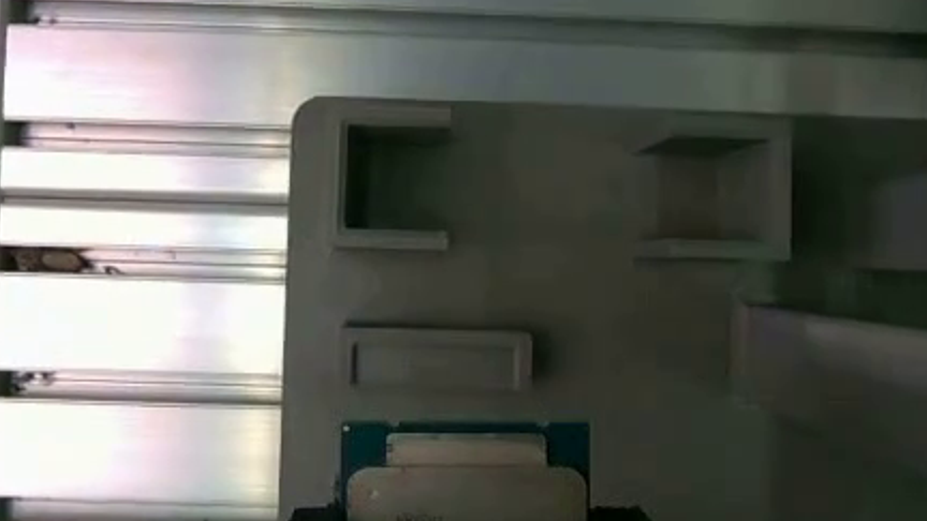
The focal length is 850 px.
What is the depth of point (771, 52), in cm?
27.7
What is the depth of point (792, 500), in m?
0.266
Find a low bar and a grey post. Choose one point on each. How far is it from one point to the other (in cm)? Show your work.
Low bar: at (438, 361), depth ≈ 25.4 cm
Grey post: at (900, 384), depth ≈ 17.9 cm
Gap across the image ≈ 9.6 cm
Depth gap = 25.4 − 17.9 = 7.5 cm
Straight-line distance = √(gap across the image² + depth gap²) = √(9.6² + 7.5²) = 12.2 cm
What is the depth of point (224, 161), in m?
0.272
